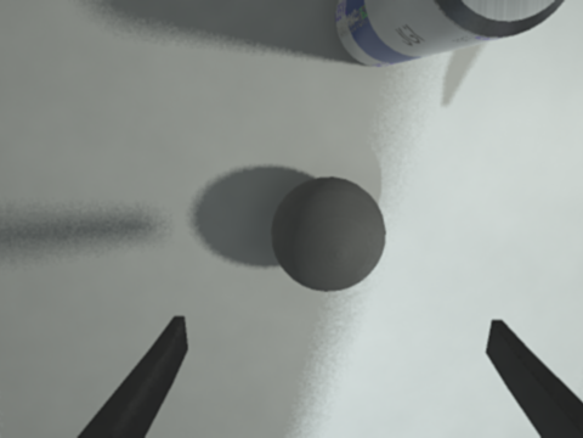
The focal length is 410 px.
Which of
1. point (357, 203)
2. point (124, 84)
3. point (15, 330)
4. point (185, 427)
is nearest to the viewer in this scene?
point (357, 203)

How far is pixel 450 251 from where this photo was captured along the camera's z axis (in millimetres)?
289

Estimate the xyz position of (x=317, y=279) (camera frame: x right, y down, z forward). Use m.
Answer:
(0.014, 0.032, 0.219)

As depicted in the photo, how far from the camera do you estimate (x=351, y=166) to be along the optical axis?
265 millimetres

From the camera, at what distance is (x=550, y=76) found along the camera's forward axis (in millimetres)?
260

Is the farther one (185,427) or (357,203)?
(185,427)

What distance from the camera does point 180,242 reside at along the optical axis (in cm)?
27.0

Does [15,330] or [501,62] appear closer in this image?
[501,62]

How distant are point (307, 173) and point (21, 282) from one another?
193 mm

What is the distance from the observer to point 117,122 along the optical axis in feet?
0.808

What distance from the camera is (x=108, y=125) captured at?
0.246 m

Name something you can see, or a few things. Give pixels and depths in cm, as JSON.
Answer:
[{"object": "ball", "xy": [328, 234], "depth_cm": 20.8}]

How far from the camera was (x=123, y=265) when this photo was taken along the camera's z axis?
0.888ft

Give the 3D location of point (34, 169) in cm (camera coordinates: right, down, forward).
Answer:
(-15.0, -2.9, 25.0)

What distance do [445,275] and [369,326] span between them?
0.066m

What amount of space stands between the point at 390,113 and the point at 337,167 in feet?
0.155

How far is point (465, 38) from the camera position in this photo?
0.432ft

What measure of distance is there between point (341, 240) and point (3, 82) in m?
0.205
